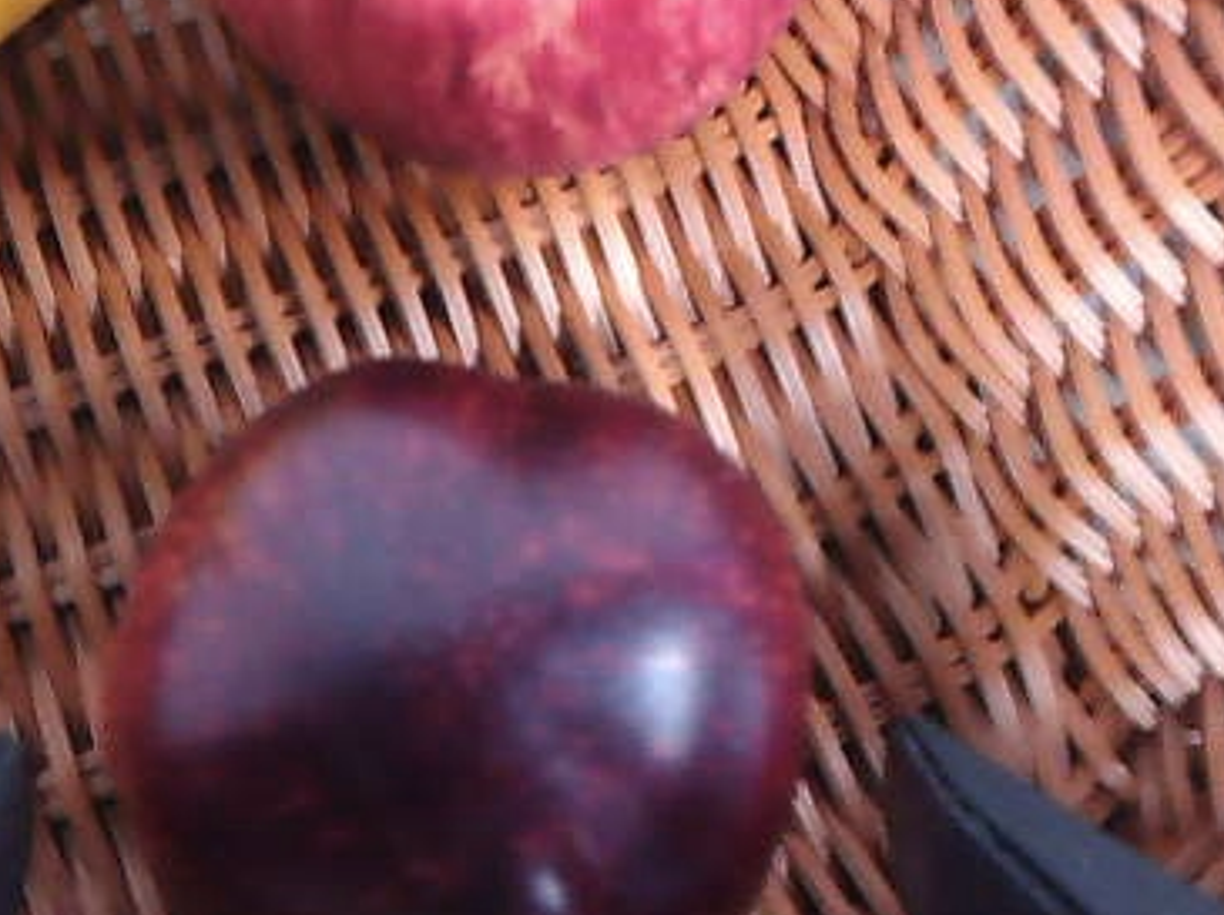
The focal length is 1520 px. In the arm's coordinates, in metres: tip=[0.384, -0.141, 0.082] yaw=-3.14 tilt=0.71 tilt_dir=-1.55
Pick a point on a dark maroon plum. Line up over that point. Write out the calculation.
Dark maroon plum: at (457, 678)
Spot straight below the gripper: (476, 770)
Offset right in the picture ≈ -0.001 m
Offset up in the picture ≈ 0.004 m
Picture right, in the arm's axes = (cos(yaw), sin(yaw)) = (cos(-3.14), sin(-3.14)) = (-1.000, -0.002)
Picture up, in the arm's axes = (-sin(yaw), cos(yaw)) = (0.002, -1.000)
Move = offset right × picture right + offset up × picture up = -0.001 × (-1.000, -0.002) + 0.004 × (0.002, -1.000) = (0.001, -0.004) m
Goal = tip + move = (0.384, -0.141) + (0.001, -0.004) = (0.385, -0.145) m
Distance to move = √(0.001² + (-0.004)²) = 0.004 m
Lined up before the move (within 0.02 m)? 0.004 < 0.02, so yes
